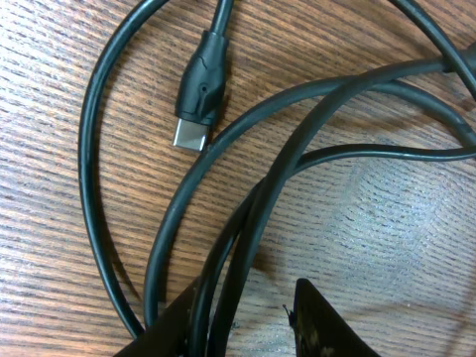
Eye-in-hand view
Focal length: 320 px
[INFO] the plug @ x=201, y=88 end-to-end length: 28 millimeters
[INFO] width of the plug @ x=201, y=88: 11 millimeters
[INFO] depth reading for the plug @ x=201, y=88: 77 millimeters
